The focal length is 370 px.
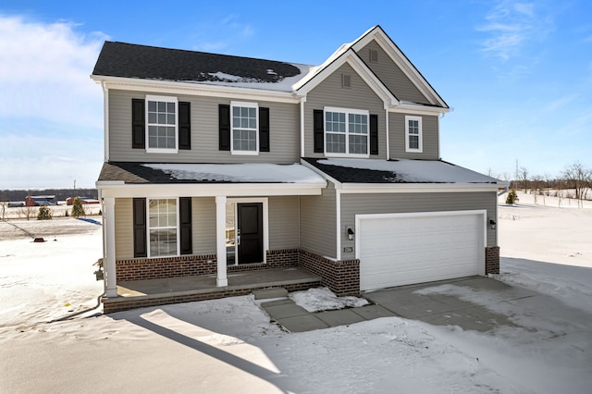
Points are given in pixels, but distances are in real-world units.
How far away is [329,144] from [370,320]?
6.53m

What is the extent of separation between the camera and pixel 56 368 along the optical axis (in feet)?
19.0

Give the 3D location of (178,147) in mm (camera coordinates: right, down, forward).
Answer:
(-3643, -1528, 11312)

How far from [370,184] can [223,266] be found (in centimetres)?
463

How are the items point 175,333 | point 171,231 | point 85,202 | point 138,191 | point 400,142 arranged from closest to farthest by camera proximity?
point 175,333, point 138,191, point 171,231, point 400,142, point 85,202

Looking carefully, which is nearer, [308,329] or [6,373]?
[6,373]

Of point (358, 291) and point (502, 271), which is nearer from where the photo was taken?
point (358, 291)

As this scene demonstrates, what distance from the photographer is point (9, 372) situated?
18.7ft

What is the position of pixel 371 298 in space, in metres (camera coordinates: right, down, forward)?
(2.02, 2.71, 9.80)

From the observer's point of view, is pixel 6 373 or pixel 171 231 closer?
pixel 6 373

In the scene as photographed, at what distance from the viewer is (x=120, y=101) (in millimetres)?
10797

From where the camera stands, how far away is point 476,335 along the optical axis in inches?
285

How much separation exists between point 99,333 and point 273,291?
418 cm

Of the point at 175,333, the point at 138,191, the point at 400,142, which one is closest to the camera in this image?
the point at 175,333

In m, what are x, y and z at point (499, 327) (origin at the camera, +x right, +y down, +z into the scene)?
(4.23, 2.73, 7.63)

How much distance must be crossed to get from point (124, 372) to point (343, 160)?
29.9 feet

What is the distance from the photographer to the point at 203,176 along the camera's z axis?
1009 cm

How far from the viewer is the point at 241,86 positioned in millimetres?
11953

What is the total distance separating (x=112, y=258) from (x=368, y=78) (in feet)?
32.5

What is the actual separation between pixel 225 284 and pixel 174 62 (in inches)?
312

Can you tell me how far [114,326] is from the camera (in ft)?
25.2

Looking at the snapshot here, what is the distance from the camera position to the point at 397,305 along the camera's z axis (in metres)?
9.17

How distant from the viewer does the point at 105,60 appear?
37.9ft
